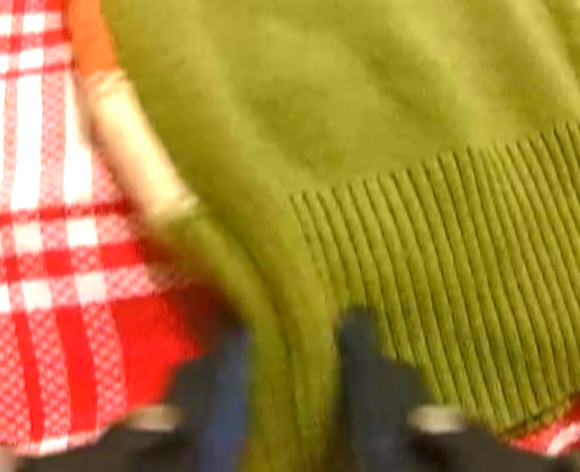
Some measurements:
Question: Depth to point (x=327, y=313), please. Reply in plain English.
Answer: The distance from the camera to point (x=327, y=313) comes out to 114 mm.

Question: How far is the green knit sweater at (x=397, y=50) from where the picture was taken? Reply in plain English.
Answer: The green knit sweater at (x=397, y=50) appears at a camera distance of 150 mm.

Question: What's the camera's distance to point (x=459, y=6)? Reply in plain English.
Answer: The distance between the lens and point (x=459, y=6) is 163 mm.

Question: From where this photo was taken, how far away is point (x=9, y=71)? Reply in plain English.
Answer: The depth of point (x=9, y=71) is 127 mm.

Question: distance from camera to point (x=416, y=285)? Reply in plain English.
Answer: The distance from the camera to point (x=416, y=285) comes out to 125 mm.

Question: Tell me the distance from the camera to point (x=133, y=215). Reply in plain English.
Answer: The estimated depth of point (x=133, y=215) from the camera is 124 mm.

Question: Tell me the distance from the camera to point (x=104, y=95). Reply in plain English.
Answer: Looking through the camera, point (x=104, y=95) is about 125 mm away.

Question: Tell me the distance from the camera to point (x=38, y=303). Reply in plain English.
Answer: Point (x=38, y=303) is at a depth of 112 mm.

